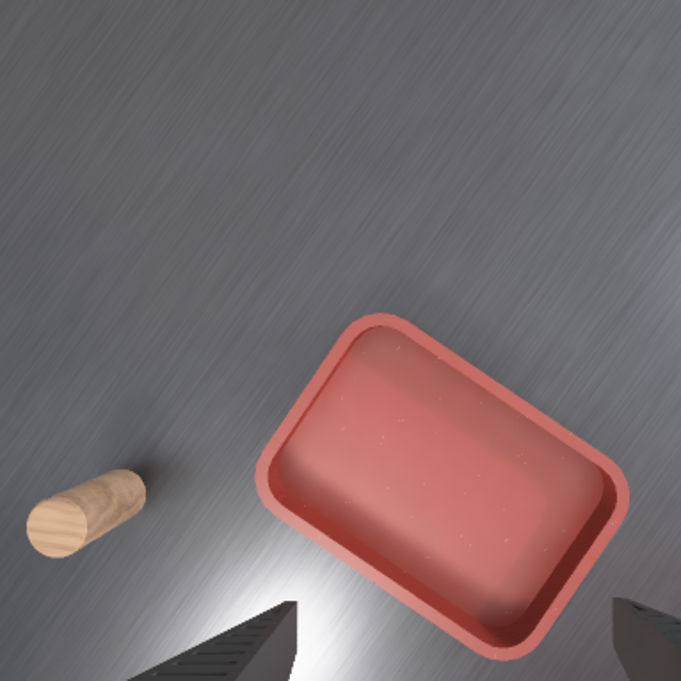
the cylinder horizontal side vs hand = Left
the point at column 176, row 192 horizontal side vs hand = Left
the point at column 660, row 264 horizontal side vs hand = Right
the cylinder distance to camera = 22 centimetres
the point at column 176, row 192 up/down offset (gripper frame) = 16 centimetres up
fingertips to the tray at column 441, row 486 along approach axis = 13 centimetres
